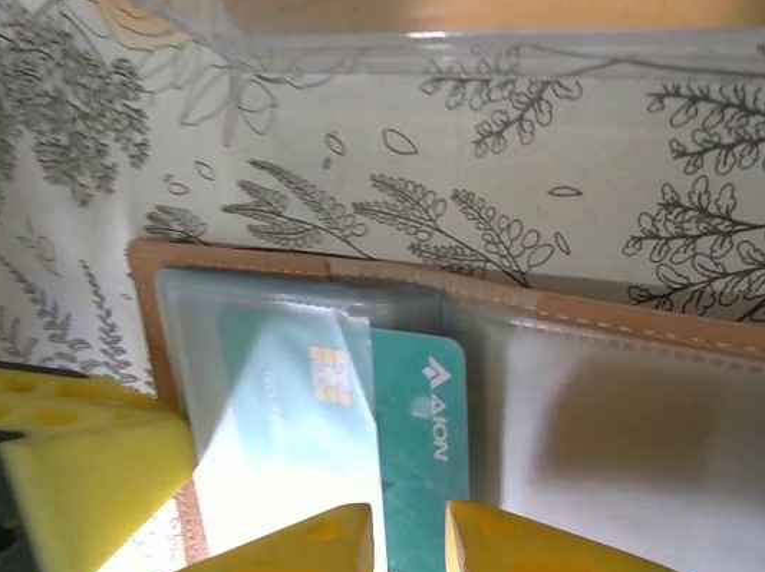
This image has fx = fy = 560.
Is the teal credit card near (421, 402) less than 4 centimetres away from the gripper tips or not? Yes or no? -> Yes
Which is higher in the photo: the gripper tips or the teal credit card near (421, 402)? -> The teal credit card near (421, 402)
